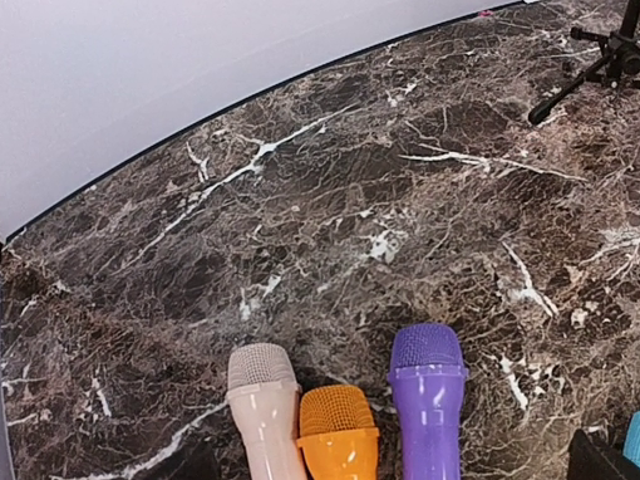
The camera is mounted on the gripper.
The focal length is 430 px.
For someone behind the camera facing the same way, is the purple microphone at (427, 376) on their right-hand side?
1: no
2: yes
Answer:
2
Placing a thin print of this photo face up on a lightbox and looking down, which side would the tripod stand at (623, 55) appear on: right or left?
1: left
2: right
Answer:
2
